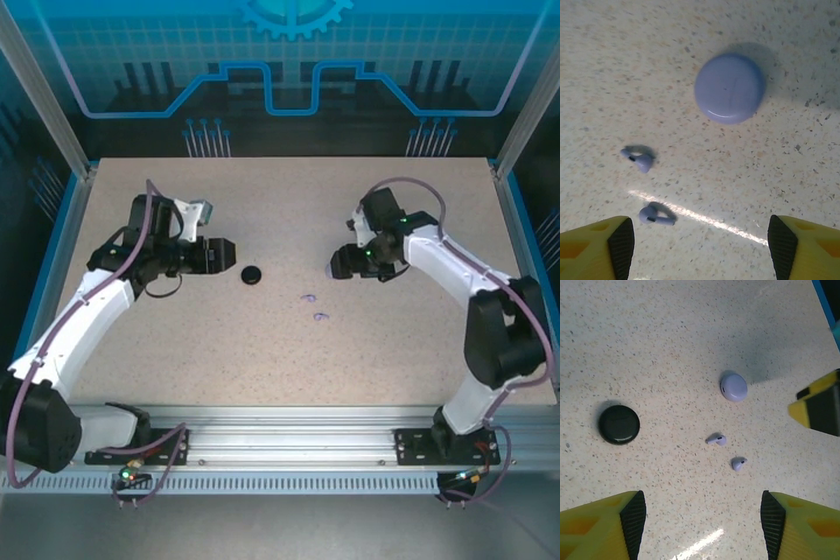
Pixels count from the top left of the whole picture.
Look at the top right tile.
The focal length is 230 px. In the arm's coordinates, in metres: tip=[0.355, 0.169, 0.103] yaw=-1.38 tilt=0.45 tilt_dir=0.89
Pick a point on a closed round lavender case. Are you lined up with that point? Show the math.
Closed round lavender case: pixel (730, 88)
Going straight down, the gripper lands at: (735, 172)
Offset right in the picture: about -0.001 m
Offset up in the picture: about 0.063 m
Picture right, in the arm's axes = (cos(yaw), sin(yaw)) = (cos(-1.38), sin(-1.38)) = (0.190, -0.982)
Picture up, in the arm's axes = (-sin(yaw), cos(yaw)) = (0.982, 0.190)
Move = offset right * picture right + offset up * picture up = -0.001 * (0.190, -0.982) + 0.063 * (0.982, 0.190) = (0.062, 0.013) m
Goal = tip + move = (0.355, 0.169) + (0.062, 0.013) = (0.417, 0.182) m
Distance to move = sqrt(0.062^2 + 0.013^2) = 0.063 m
Lined up (within 0.02 m)? 0.063 >= 0.02, so no
